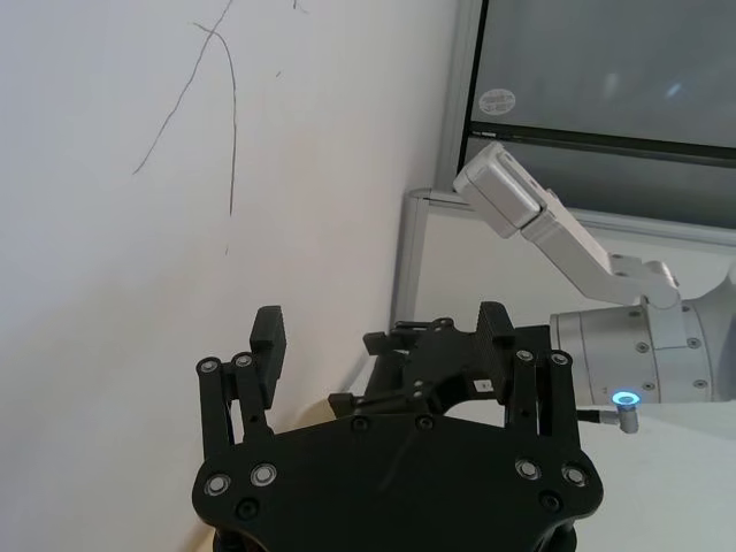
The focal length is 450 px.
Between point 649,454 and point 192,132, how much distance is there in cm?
94.5

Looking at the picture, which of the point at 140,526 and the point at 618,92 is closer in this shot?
the point at 140,526

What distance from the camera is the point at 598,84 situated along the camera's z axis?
1028 millimetres

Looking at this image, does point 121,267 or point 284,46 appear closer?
point 121,267

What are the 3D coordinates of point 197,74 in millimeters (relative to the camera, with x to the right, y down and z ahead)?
(-90, -109, 239)

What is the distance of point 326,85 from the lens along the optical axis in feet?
1.309

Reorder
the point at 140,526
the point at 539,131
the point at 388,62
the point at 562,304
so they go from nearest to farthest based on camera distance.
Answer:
1. the point at 140,526
2. the point at 388,62
3. the point at 562,304
4. the point at 539,131

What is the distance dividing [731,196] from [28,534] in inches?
53.39

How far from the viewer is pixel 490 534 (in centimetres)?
10.5

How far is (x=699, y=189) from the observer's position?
106.0 centimetres

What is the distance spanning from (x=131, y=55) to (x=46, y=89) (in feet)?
0.144

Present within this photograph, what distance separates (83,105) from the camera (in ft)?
0.599

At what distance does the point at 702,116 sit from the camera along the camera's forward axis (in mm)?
1001

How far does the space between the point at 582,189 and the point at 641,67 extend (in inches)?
11.28

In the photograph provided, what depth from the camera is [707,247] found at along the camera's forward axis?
0.779 m

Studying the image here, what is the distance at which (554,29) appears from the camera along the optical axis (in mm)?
1015

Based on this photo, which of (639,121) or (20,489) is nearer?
(20,489)

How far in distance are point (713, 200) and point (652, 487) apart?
696 mm

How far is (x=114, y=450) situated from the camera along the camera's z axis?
0.262 meters

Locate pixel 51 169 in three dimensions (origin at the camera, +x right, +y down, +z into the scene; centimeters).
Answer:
(-12.6, -4.3, 17.9)

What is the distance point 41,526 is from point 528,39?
1.180 m

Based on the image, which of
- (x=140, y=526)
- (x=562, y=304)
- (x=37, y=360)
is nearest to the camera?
(x=37, y=360)

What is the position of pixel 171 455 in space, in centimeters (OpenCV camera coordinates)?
(-13.8, 12.6, 31.8)
